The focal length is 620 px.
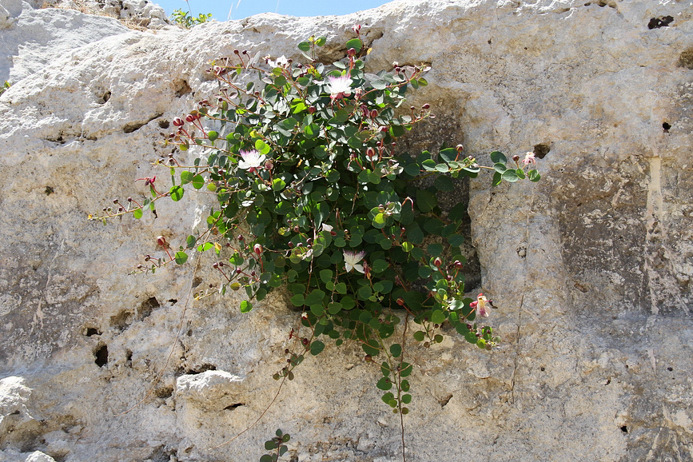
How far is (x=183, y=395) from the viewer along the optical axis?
2.22 m

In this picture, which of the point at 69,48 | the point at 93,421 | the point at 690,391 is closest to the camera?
the point at 690,391

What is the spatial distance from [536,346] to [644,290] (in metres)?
0.42

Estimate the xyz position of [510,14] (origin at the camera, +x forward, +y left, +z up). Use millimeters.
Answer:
(2289, -604, 798)

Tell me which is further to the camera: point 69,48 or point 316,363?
point 69,48

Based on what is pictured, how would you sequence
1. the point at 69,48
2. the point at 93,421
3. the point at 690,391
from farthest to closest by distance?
the point at 69,48
the point at 93,421
the point at 690,391

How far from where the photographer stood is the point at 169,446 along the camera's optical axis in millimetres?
2232

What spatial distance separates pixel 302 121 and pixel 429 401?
105cm

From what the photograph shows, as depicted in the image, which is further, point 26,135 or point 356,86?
point 26,135

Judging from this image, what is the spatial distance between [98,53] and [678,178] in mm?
2478

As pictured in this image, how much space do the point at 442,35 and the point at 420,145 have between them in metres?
0.42

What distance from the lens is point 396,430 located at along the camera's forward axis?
214 centimetres

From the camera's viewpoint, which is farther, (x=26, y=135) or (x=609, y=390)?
(x=26, y=135)

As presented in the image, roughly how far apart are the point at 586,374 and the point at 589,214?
1.80 ft

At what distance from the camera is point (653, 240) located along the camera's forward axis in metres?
2.13

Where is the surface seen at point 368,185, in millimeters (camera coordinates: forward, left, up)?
(2023, -70, 150)

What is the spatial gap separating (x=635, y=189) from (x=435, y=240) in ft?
2.33

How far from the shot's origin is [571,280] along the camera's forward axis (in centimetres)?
215

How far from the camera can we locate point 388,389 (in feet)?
6.60

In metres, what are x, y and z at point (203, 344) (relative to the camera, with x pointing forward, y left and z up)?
(2.31, 0.53, -0.42)

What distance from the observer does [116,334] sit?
244 centimetres

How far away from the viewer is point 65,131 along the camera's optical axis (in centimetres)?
266

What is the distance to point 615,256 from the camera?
84.3 inches
